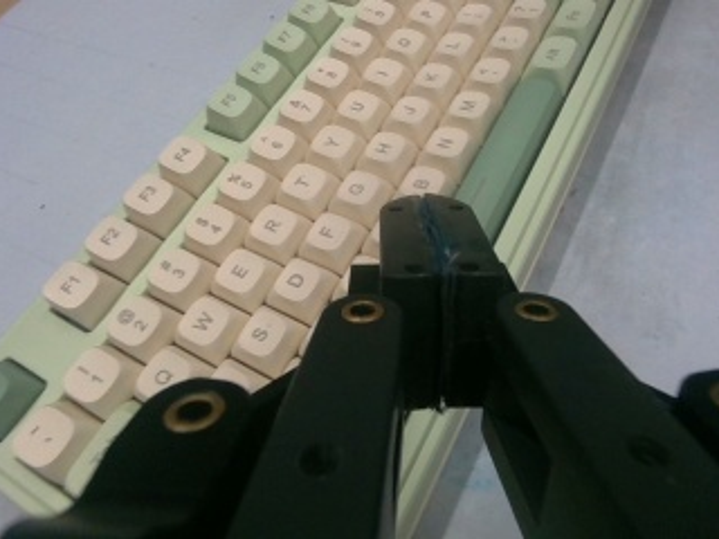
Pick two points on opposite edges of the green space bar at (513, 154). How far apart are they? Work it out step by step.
True size ≈ 1.8 cm
Endpoints: (486, 141), (532, 164)
Apparent size = √((532 − 486)² + (164 − 141)²) = 51 px
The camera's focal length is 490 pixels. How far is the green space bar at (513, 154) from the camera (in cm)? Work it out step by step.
Depth = focal length × true size ÷ apparent size = 490 × 1.8 ÷ 51 = 17.3 cm
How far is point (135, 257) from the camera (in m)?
0.161
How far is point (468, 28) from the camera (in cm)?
19.4
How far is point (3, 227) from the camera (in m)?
0.228
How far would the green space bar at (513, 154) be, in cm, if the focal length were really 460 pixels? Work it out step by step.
Depth = focal length × true size ÷ apparent size = 460 × 1.8 ÷ 51 = 16.2 cm
